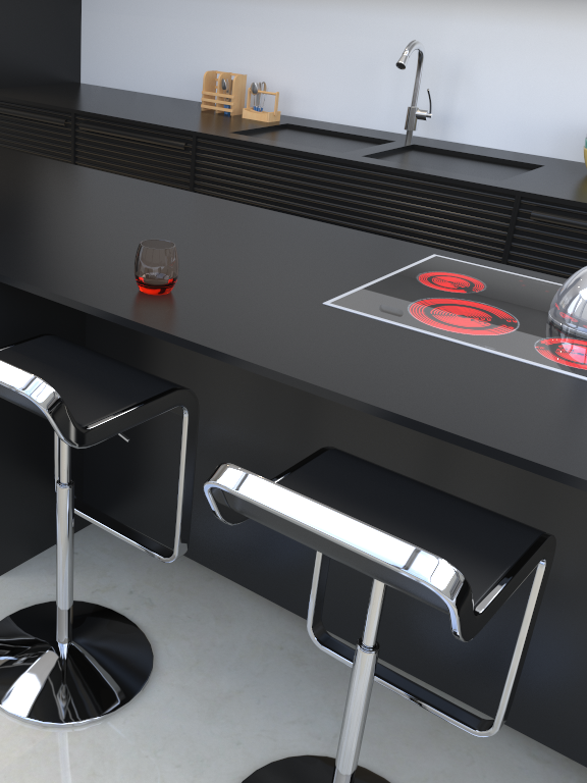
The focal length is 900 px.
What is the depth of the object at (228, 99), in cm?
447.1
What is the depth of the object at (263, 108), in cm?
437.6
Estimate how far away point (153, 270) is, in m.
1.91
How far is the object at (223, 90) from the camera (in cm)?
451.8
